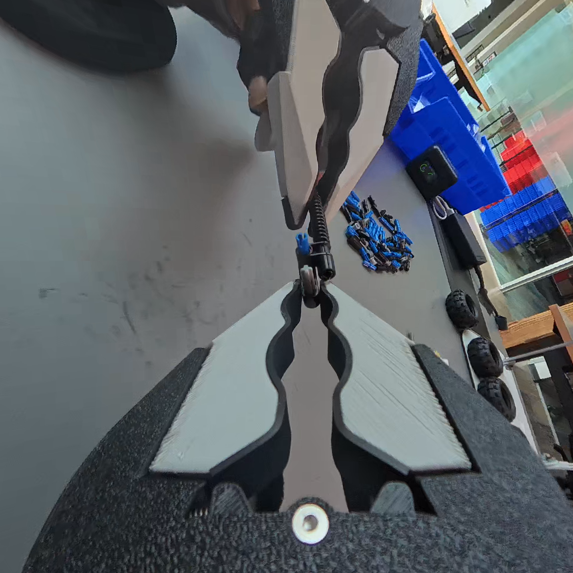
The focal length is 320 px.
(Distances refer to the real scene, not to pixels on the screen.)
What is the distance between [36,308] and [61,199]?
56mm

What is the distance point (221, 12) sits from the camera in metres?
0.221

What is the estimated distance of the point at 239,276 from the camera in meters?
0.214

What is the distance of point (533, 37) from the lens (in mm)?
4730

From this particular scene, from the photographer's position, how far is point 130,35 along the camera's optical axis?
0.229 m

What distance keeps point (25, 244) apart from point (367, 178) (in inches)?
14.98

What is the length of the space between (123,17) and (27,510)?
27.0 centimetres

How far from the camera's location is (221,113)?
282 mm

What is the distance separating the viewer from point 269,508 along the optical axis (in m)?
0.154

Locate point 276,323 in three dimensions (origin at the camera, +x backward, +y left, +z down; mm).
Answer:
(-106, 3, 13)

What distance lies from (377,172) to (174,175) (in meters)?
0.335

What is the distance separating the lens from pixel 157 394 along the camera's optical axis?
81mm

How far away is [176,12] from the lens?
1.002 ft

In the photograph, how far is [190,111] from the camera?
25.7 cm

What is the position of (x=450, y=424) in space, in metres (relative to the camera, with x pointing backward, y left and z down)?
(-0.067, -0.037, 0.032)

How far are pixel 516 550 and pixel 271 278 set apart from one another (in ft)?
0.650

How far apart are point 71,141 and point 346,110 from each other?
14.2 centimetres

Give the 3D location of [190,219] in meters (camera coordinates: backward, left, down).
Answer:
(-0.210, 0.058, -0.039)
